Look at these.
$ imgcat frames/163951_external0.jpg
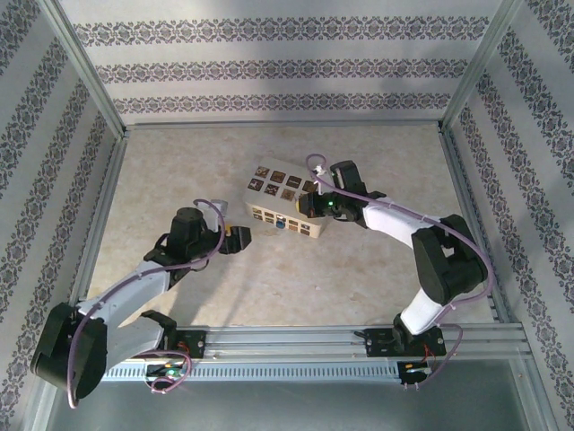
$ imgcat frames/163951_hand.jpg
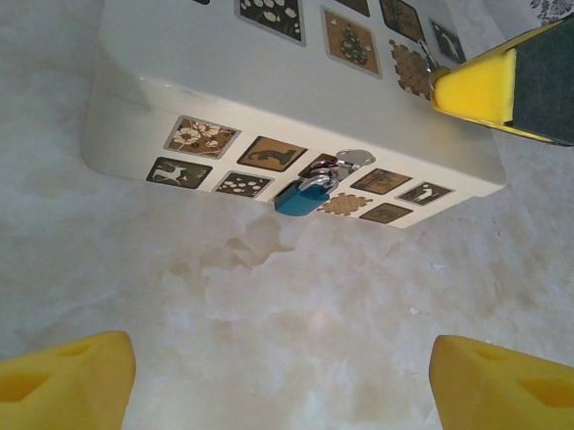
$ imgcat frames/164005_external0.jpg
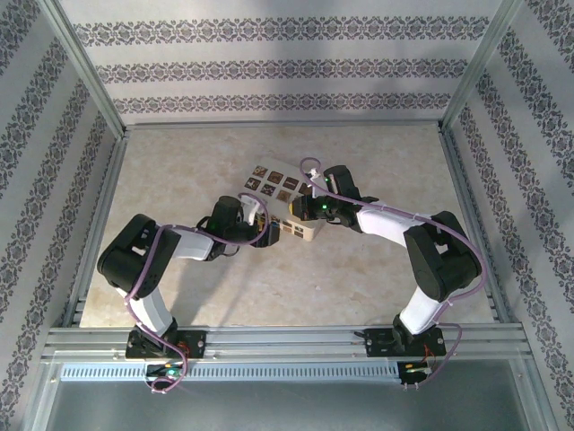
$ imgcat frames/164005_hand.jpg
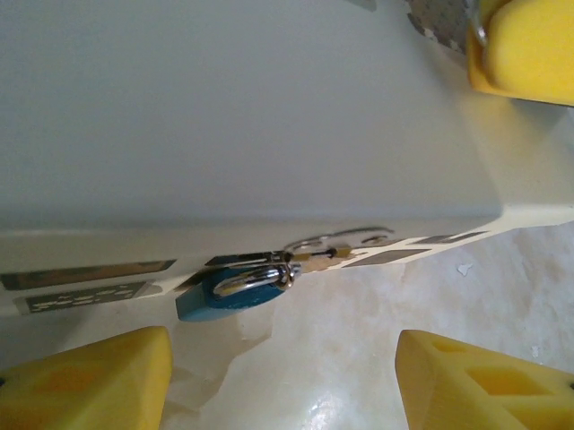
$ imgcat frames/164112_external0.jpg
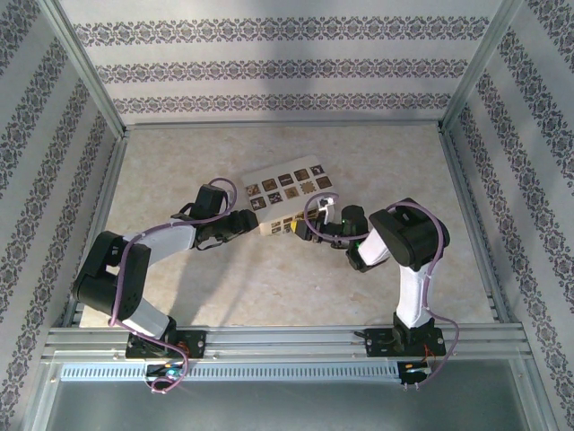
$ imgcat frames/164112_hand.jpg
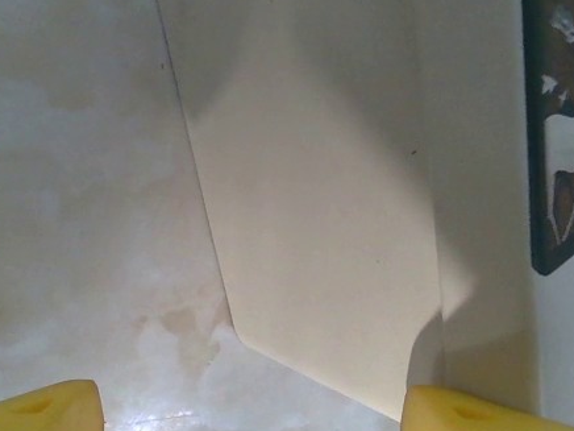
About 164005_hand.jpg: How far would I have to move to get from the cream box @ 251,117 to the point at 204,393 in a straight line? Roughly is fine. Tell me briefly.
They're about 4 inches apart.

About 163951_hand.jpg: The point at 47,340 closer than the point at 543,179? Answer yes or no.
Yes.

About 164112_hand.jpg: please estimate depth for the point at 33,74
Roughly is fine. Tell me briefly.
The depth is 4 inches.

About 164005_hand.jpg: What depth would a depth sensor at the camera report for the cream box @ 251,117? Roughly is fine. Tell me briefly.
The camera is 2 inches from the cream box @ 251,117.

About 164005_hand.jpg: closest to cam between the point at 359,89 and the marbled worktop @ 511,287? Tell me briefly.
Pretty sure it's the point at 359,89.

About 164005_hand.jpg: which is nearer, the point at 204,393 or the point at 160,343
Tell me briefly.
The point at 160,343 is the nearer one.

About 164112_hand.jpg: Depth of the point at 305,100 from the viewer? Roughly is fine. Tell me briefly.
I'd say 4 inches.

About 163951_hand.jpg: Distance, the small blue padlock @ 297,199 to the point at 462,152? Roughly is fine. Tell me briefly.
My estimate is 4 inches.

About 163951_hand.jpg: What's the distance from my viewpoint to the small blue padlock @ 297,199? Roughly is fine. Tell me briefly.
About 9 inches from the camera.

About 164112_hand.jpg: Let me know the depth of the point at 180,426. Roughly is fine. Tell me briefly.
Depth: 5 inches.

